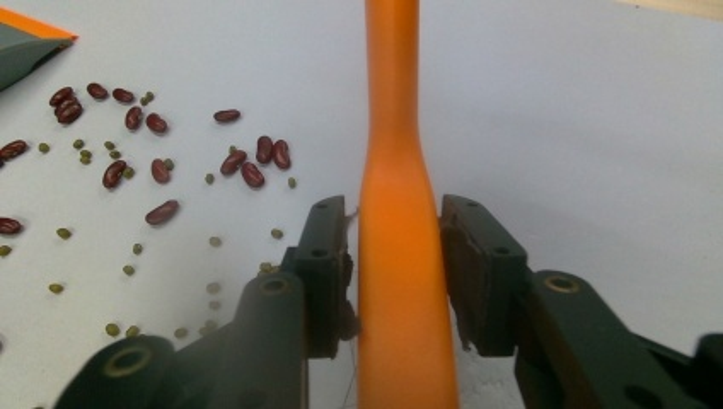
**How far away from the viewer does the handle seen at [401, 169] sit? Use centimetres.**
9.0 centimetres

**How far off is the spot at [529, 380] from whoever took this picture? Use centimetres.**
6.5 centimetres

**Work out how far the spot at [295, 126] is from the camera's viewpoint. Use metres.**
0.204 metres

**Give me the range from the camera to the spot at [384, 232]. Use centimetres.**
8.7 centimetres

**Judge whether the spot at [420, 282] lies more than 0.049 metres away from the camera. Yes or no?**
yes

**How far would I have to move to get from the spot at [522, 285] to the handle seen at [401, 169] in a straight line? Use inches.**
1.5 inches

